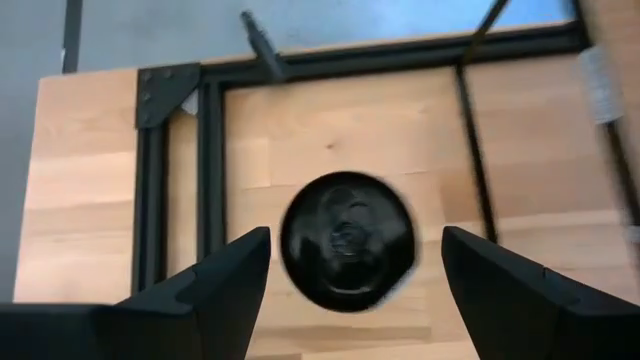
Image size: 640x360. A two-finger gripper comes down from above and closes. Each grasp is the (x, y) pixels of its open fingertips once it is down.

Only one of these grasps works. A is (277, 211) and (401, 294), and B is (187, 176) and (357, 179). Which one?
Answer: A

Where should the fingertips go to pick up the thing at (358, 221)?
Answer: [[272, 206], [422, 274]]

